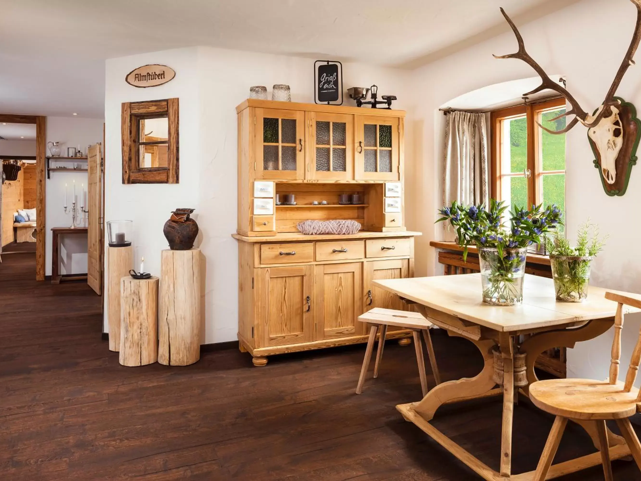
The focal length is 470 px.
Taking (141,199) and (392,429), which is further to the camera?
(141,199)

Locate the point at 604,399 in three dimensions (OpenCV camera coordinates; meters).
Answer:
(1.08, 0.61, 1.80)

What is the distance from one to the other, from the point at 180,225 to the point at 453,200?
8.03 ft

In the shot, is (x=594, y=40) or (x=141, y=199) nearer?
(x=594, y=40)

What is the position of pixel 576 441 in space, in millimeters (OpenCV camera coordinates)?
(1349, 1062, 2488)

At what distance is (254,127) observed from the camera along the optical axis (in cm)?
369

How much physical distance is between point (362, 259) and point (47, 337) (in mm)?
3038

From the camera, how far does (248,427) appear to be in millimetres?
2637

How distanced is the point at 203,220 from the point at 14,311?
297cm

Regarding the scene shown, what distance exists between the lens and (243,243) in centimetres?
391

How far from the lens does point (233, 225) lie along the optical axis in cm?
409

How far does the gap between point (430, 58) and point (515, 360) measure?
3.00m

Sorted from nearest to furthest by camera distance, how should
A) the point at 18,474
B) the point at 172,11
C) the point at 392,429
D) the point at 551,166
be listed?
the point at 18,474, the point at 392,429, the point at 172,11, the point at 551,166

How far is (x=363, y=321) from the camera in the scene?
3.33 meters

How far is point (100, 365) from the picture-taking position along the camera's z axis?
3.65m

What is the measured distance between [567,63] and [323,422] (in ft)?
9.07

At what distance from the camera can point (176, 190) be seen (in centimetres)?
403

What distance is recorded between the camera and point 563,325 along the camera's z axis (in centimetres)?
219

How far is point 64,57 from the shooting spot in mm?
4276

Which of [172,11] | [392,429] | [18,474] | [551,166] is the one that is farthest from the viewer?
[551,166]

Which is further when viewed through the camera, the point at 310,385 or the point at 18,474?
the point at 310,385

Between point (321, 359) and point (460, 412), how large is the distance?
127cm

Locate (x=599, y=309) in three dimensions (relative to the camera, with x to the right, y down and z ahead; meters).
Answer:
(1.27, 0.31, 2.15)
